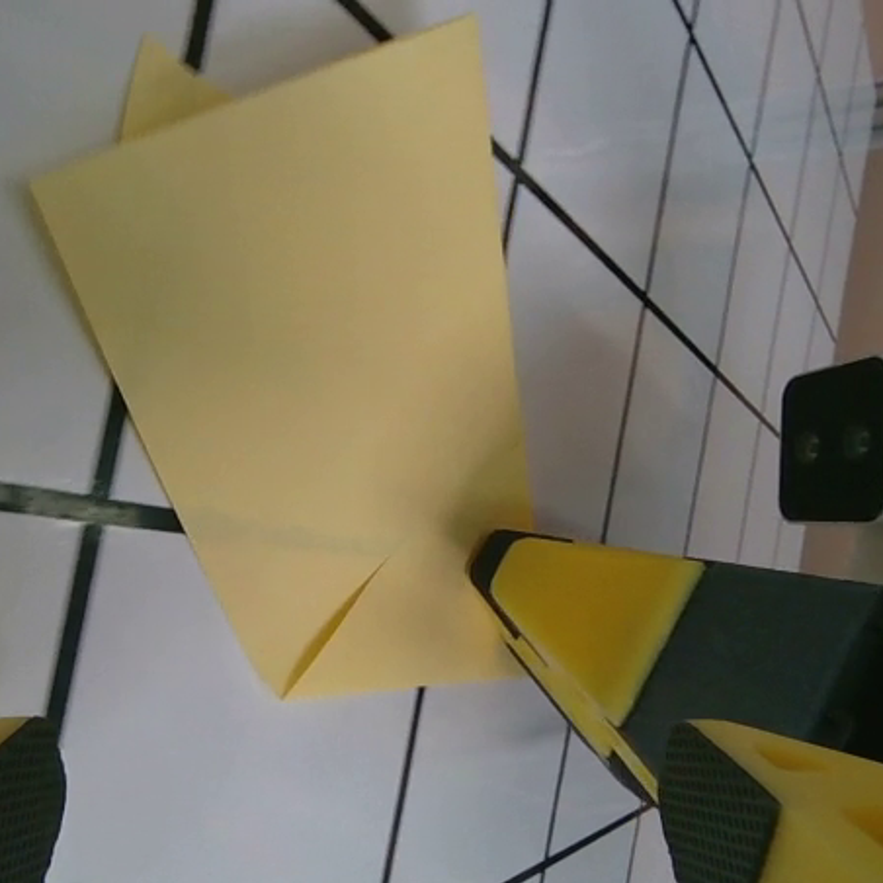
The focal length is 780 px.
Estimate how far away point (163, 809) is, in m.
0.132
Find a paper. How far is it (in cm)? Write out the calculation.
Location: (315, 391)
Opposite edges: (253, 96), (321, 696)
Size in pixels = √((321 - 253)² + (696 - 96)²) = 604 px
Physical size ≈ 11.3 cm
Distance from the camera = focal length · physical size / size in pixels = 780 · 11.3 / 604 = 14.6 cm
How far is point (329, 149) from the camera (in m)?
0.140
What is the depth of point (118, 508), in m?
0.118
